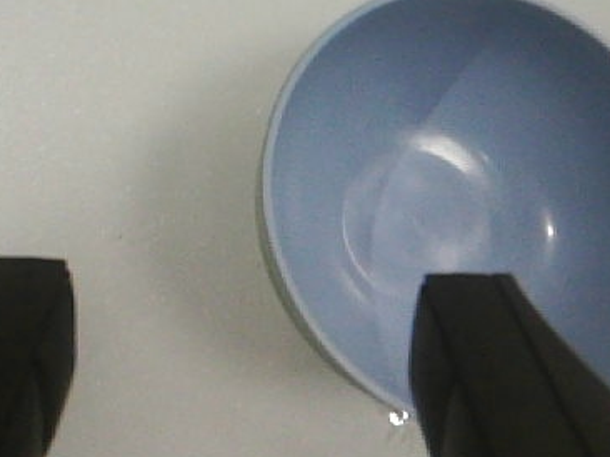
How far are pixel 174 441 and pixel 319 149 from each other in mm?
115

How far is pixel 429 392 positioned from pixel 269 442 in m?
0.202

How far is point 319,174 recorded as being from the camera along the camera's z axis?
27.8 cm

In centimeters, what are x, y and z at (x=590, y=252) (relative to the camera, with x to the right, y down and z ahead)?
(9.3, 0.7, 27.7)

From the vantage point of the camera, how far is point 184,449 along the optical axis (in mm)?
298

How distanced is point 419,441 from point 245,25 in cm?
16.5

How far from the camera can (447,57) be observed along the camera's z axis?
27.7 centimetres

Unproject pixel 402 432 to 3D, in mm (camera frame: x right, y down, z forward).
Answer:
(34, 71, 303)

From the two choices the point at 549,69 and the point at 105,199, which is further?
the point at 105,199

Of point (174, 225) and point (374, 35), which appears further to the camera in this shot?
point (174, 225)

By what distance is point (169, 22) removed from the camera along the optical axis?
0.310 m

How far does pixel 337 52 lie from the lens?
253mm

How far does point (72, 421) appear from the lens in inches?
11.65

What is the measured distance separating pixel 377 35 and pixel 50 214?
13.7 centimetres

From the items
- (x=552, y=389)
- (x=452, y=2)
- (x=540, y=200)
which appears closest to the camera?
(x=552, y=389)

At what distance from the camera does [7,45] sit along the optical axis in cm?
30.5

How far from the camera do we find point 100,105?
0.306 metres

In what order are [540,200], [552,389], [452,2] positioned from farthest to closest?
[540,200], [452,2], [552,389]

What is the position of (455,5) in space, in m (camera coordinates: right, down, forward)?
(0.049, -0.071, 0.260)

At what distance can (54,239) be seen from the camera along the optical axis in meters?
0.300

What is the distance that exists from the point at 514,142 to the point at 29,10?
189mm

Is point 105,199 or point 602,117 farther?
point 105,199
